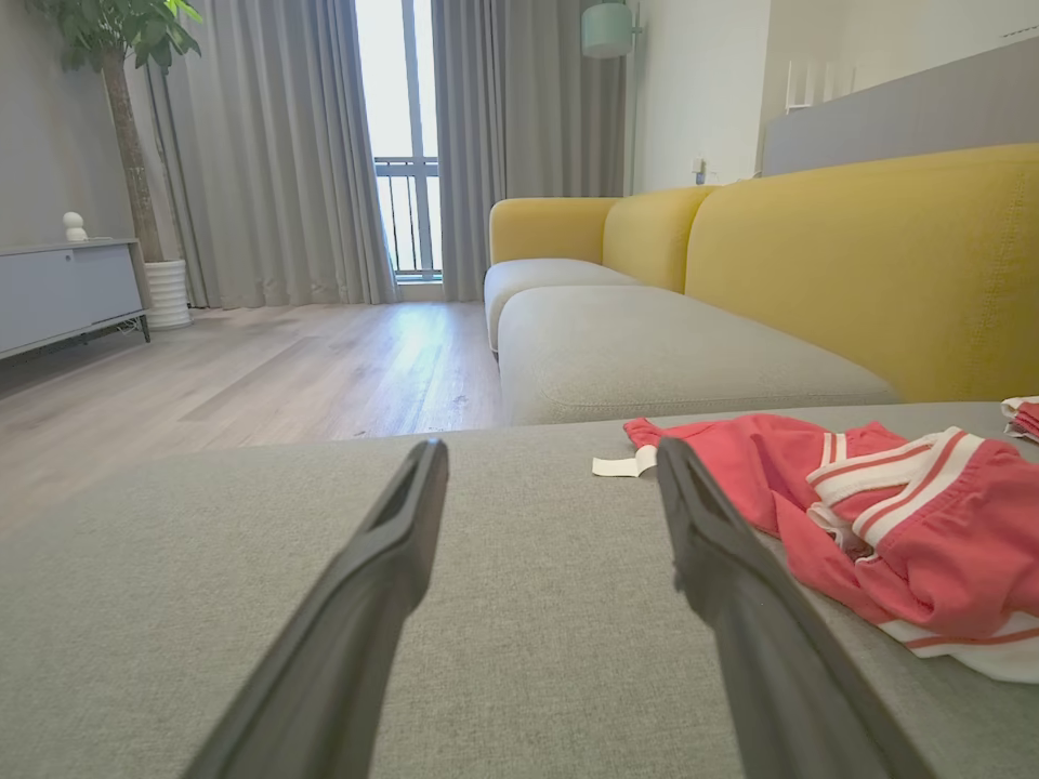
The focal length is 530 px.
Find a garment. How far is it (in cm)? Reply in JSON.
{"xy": [926, 529], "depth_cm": 22.8}
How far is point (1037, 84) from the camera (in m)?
0.877
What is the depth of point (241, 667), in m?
0.238
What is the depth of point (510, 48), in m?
3.362
